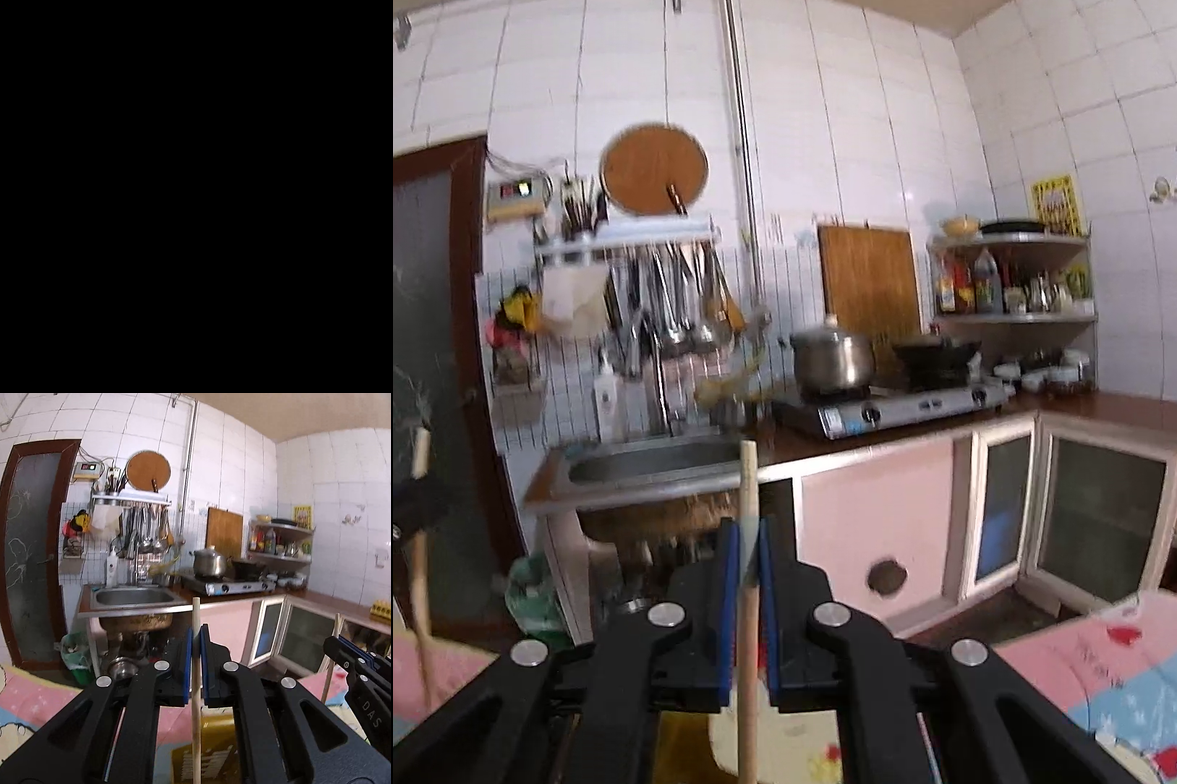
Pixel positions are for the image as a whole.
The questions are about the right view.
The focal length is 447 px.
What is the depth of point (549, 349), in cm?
132.9
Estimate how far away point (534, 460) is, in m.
1.359
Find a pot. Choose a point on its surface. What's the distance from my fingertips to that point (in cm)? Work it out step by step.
Where the fingertips would meet: at (749, 535), depth ≈ 12.9 cm
Pot: at (832, 361), depth ≈ 120.3 cm
Forward = object depth − fingertip depth = 120.3 − 12.9 = 107.4 cm
Right of the fingertips ≈ 23.5 cm
Down from the fingertips ≈ -17.5 cm
Straight-line distance = √(forward² + right² + down²) = √(107.4² + 23.5² + (-17.5)²) = 111.3 cm
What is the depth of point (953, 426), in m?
1.155
